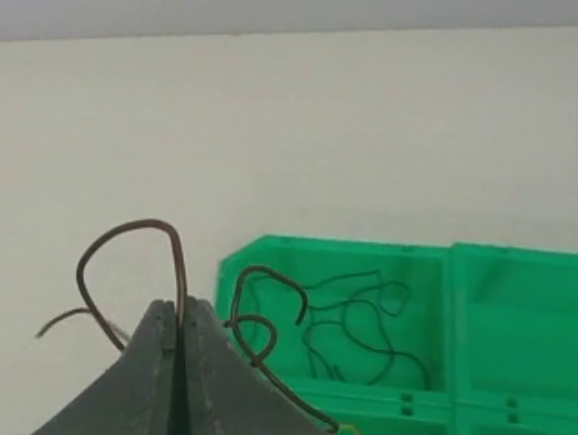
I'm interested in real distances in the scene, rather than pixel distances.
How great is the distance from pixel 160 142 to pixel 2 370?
26.3cm

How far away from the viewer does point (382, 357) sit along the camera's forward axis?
1.874 feet

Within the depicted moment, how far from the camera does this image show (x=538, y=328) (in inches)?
22.92

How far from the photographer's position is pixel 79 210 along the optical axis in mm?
651

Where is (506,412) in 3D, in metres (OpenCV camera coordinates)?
(0.135, 0.123, 0.468)

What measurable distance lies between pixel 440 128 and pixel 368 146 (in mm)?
71

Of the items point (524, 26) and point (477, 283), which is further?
point (524, 26)

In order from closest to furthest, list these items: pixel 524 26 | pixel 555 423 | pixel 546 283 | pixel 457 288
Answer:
pixel 555 423
pixel 457 288
pixel 546 283
pixel 524 26

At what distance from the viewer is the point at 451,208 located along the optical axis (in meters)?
0.648

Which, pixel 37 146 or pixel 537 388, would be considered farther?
pixel 37 146

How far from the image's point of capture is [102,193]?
0.661 m

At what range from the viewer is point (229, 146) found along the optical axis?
688mm

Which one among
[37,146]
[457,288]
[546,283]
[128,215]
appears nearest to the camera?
[457,288]

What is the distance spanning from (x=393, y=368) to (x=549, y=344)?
0.394 feet

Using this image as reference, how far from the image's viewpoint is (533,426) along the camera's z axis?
1.522ft

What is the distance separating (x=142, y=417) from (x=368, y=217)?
0.568m

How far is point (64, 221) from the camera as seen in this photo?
645mm

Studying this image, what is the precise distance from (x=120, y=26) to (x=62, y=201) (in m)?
0.226

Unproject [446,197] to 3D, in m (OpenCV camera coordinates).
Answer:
(0.136, -0.017, 0.654)

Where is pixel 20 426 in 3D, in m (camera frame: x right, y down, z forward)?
(-0.214, 0.168, 0.541)

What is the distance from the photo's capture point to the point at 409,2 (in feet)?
2.432

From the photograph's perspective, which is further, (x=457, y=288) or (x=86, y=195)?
(x=86, y=195)

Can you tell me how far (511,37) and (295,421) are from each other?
736 millimetres
